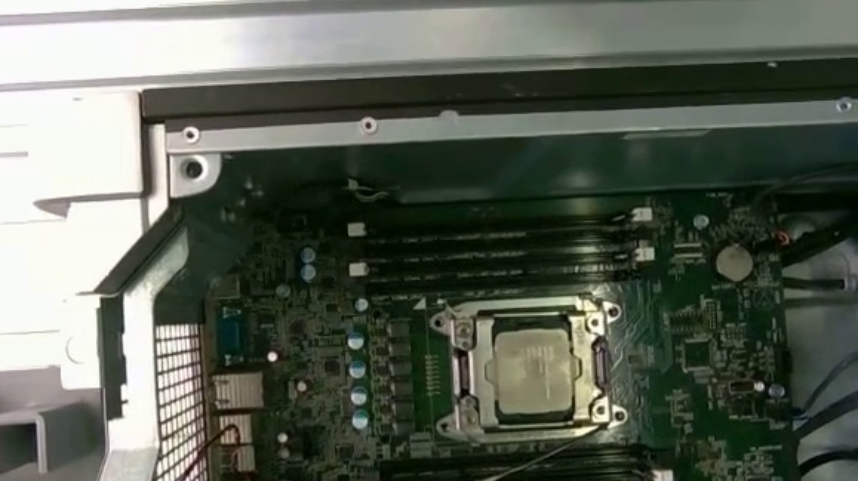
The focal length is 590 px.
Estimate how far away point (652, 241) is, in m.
0.317
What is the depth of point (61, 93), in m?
0.333
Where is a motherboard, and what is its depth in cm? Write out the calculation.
Position in the image: (559, 370)
Edge pixels: (221, 435), (788, 416)
Span in pixels = √((788 - 221)² + (435 - 416)²) = 567 px
Real span ≈ 29.7 cm
Depth = focal length × real span / span in pixels = 590 × 29.7 / 567 = 30.9 cm
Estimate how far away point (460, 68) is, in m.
0.341
